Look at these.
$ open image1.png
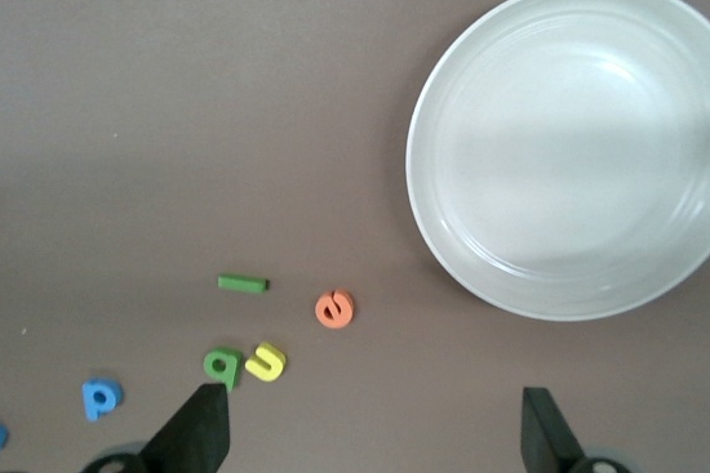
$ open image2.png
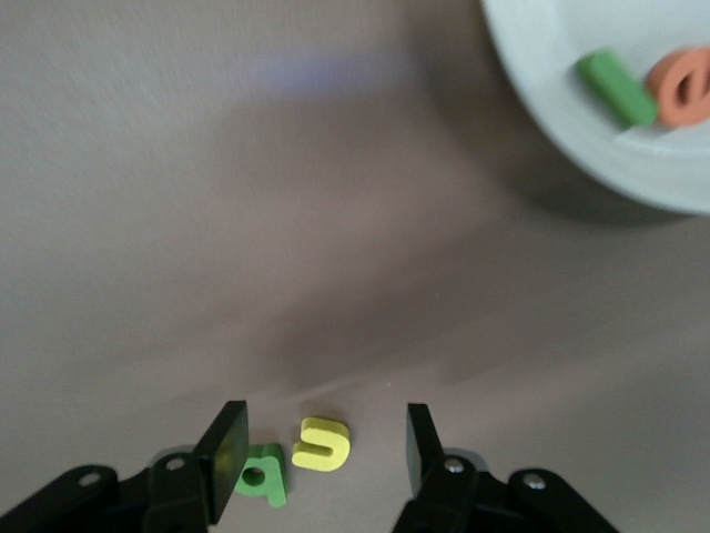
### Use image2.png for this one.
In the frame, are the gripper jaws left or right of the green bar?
Left

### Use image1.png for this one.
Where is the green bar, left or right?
Left

